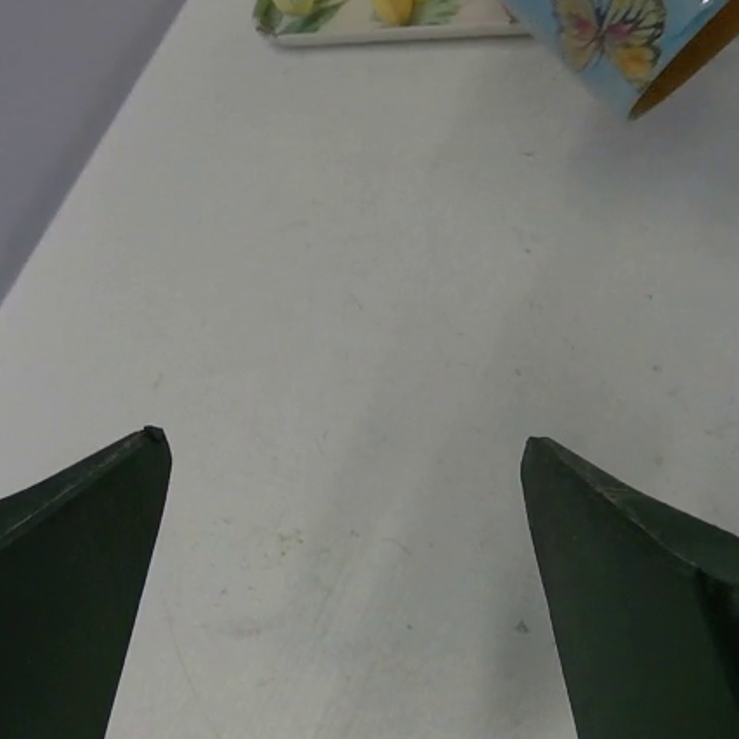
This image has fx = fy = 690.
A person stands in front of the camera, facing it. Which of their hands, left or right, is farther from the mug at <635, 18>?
right
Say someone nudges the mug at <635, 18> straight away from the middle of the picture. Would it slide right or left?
right
